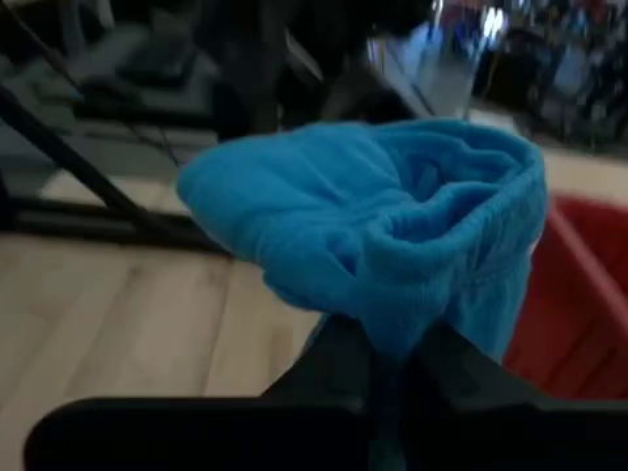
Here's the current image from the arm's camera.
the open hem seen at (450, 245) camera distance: 3 inches
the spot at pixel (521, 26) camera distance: 153 inches
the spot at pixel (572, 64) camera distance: 144 inches
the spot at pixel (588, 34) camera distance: 140 inches
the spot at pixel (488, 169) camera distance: 4 inches
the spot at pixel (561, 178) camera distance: 39 inches
